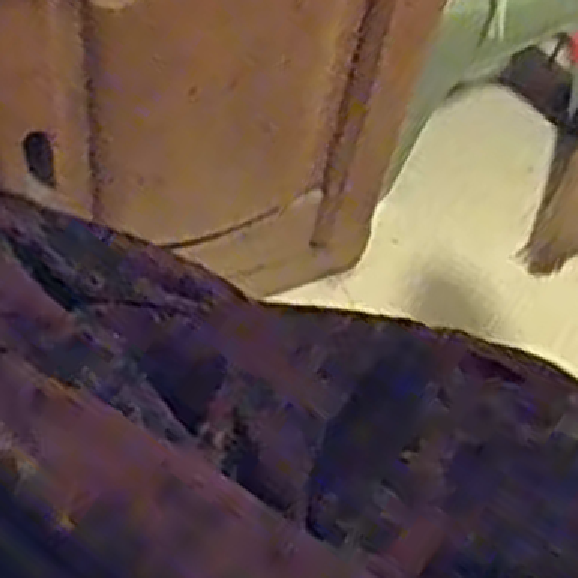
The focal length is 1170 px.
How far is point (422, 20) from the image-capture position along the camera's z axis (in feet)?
2.859

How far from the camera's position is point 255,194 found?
39.31 inches

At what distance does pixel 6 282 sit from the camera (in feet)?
1.120

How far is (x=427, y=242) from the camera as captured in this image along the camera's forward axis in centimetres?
126.6

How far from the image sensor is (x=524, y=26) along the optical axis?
1155 millimetres

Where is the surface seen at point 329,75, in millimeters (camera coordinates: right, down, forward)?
(32, -164, 893)

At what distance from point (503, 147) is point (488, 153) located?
2.0cm

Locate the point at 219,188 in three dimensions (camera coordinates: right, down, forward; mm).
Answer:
(-57, -83, 965)

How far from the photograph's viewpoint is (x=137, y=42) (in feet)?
2.513

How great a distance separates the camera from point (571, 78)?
1.304 m

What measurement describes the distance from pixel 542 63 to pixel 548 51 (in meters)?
0.015

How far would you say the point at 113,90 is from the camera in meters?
0.804

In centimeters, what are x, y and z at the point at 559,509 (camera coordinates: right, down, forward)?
(7.2, 5.9, 33.1)

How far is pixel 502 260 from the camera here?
1289 mm

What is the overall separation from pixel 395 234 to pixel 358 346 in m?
0.899

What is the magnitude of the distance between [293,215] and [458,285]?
26.3cm

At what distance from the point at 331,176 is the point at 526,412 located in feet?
2.308

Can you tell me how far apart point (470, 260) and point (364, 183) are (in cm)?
23.9
